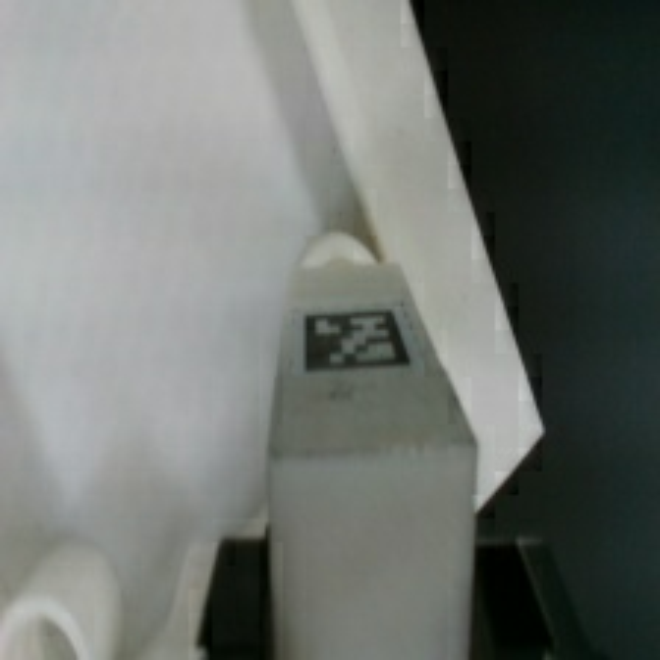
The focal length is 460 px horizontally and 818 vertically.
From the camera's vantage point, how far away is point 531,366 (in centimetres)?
17.3

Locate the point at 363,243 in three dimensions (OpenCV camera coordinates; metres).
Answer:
(0.010, -0.016, 0.163)

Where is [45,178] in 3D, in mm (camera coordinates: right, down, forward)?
(-97, -28, 157)

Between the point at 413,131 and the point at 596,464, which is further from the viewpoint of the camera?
the point at 596,464

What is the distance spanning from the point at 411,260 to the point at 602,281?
0.269ft

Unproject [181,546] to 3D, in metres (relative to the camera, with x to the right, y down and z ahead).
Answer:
(-0.056, 0.045, 0.169)

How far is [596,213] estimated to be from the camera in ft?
0.56

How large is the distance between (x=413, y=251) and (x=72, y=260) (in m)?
0.12

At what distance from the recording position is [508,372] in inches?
5.68

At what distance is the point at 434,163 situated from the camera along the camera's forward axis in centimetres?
13.8

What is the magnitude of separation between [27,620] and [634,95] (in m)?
0.23

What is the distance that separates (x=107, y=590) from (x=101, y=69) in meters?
0.10

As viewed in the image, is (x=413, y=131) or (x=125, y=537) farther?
(x=125, y=537)

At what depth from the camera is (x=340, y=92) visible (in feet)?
0.44

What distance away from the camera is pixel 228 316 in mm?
164

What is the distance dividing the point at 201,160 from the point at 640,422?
0.17 m

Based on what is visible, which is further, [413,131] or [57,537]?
[57,537]

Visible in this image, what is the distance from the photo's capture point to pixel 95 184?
0.519 feet

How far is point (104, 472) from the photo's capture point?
0.17 meters

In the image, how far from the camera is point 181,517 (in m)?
0.17

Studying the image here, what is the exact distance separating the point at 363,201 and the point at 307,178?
0.072 ft
